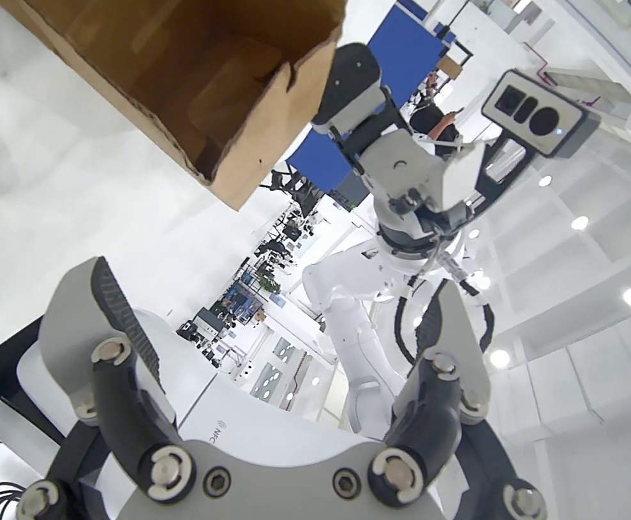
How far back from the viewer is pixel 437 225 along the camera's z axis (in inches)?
9.27

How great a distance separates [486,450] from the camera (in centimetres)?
7.9

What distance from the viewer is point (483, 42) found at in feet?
16.761

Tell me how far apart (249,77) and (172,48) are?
4.4cm

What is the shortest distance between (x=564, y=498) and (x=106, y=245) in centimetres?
568.3

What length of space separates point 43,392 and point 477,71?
664.0 centimetres

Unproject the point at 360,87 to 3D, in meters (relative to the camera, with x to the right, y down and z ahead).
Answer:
(0.031, -0.117, 0.212)

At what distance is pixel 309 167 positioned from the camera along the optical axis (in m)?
1.243

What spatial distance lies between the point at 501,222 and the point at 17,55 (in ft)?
24.433

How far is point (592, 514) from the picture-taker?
338.7 centimetres

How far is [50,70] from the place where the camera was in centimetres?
10.6

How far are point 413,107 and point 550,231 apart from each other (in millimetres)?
4836

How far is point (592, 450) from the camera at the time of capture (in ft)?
12.321

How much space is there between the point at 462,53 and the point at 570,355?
4.170 metres

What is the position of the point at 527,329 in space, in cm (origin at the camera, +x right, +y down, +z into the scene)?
(340.1, 111.8, 511.3)

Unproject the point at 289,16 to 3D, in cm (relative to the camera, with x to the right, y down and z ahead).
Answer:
(-1.1, -10.4, 13.0)

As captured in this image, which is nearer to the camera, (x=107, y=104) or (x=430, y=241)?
(x=107, y=104)

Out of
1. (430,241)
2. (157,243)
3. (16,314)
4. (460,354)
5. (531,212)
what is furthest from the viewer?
(531,212)

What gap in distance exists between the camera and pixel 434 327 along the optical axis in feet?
0.336

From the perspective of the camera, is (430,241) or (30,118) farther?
(430,241)

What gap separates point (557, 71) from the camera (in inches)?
205.71

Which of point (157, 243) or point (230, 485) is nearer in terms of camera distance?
point (230, 485)

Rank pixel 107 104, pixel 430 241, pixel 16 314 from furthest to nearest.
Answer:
1. pixel 430 241
2. pixel 16 314
3. pixel 107 104
